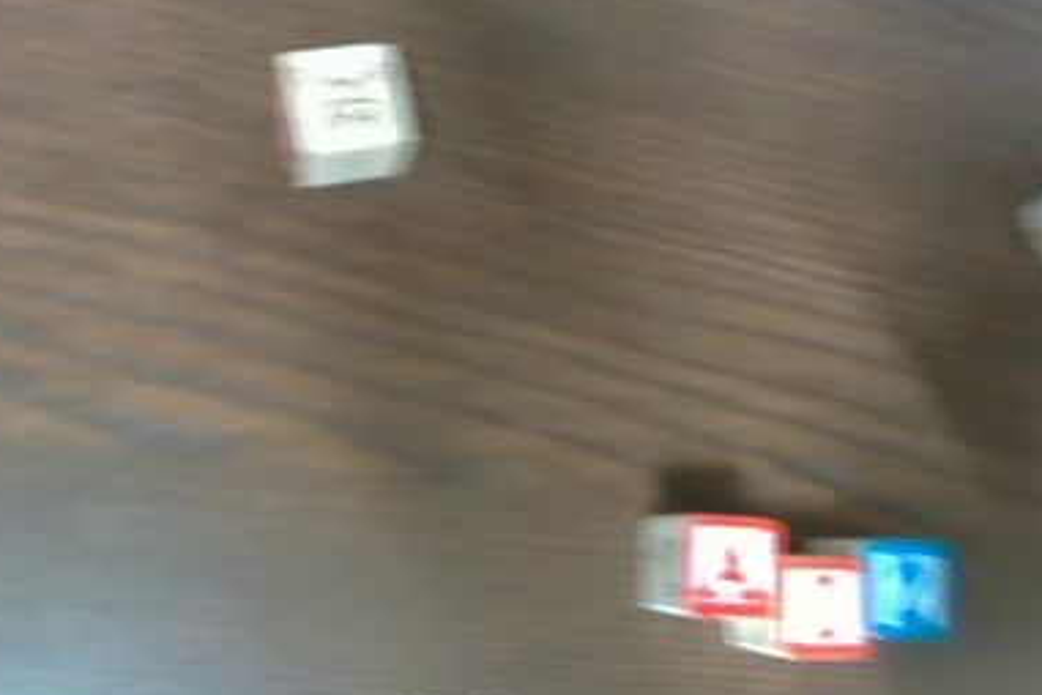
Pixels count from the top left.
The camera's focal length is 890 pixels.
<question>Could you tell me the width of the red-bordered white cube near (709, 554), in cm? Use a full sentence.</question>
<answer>In reality, the red-bordered white cube near (709, 554) is 4.1 centimetres wide.</answer>
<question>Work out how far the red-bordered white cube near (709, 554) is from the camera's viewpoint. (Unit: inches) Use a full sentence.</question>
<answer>Along the camera's viewing axis, the red-bordered white cube near (709, 554) is 10.3 inches out.</answer>
